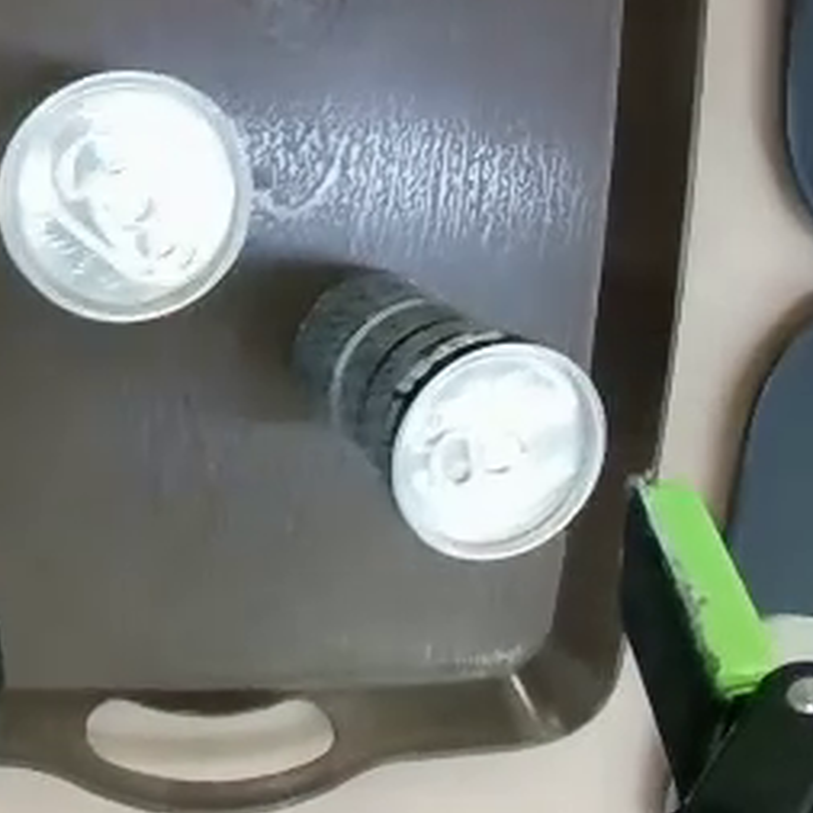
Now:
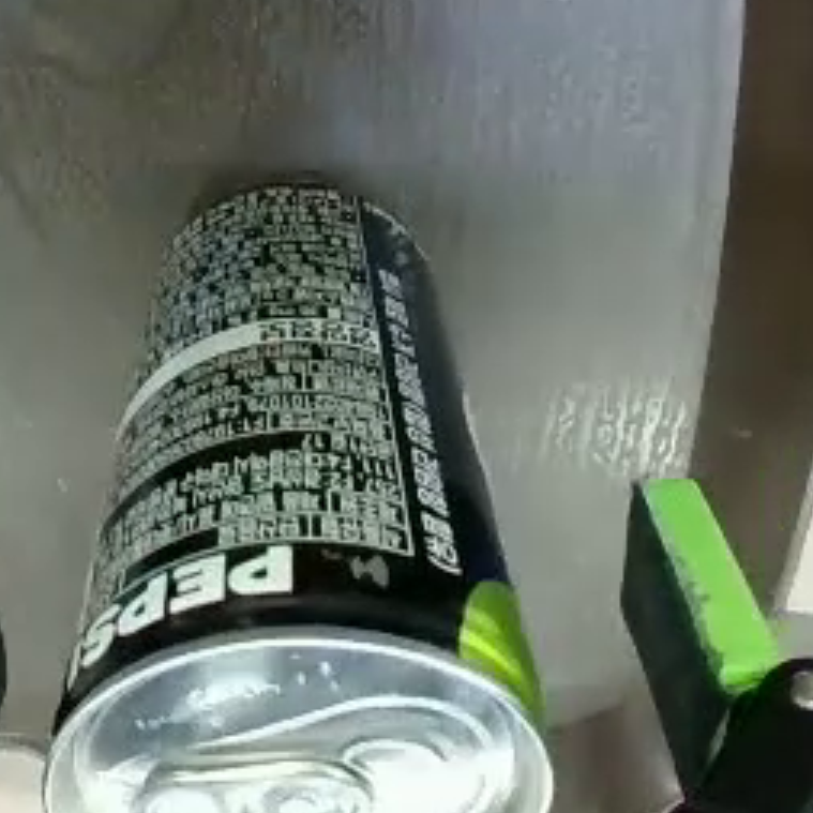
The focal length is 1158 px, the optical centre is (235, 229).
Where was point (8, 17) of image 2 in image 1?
hidden
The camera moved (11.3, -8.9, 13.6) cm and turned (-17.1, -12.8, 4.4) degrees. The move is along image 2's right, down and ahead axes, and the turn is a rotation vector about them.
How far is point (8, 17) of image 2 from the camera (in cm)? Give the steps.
Same point in image 1: hidden, so can't triangulate
Depth by eye: about 19.7 cm
